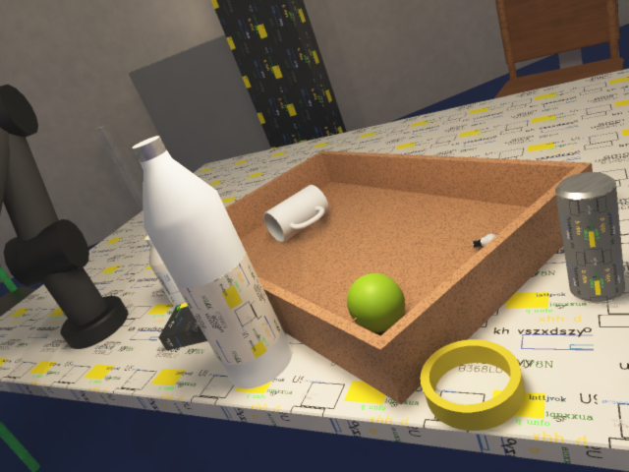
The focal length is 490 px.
### Is the spot at pixel x=331, y=258 further away from the camera than the can near x=592, y=236?
1) Yes
2) No
1)

### Between the mug near x=296, y=213 and the spot at pixel x=269, y=94, how much farther out is the latter?
1) 41.4 in
2) 28.8 in
3) 20.0 in
4) 59.5 in
1)

### Compute the depth of the bottle near x=210, y=268 in camera coordinates.
1) 20.6 in
2) 10.5 in
1)

### How much distance lies between the mug near x=296, y=213 and the can near x=592, y=236, point to point?
1) 11.0 in
2) 39.1 in
3) 20.7 in
4) 5.8 in
3)

### Is the spot at pixel x=588, y=146 or is the spot at pixel x=212, y=412 the farther one from the camera?
1) the spot at pixel x=212, y=412
2) the spot at pixel x=588, y=146
2)

### How far is the spot at pixel x=415, y=158 from where the picture was taken?
1) 23.7 in
2) 16.5 in
3) 34.1 in
4) 49.1 in
3)

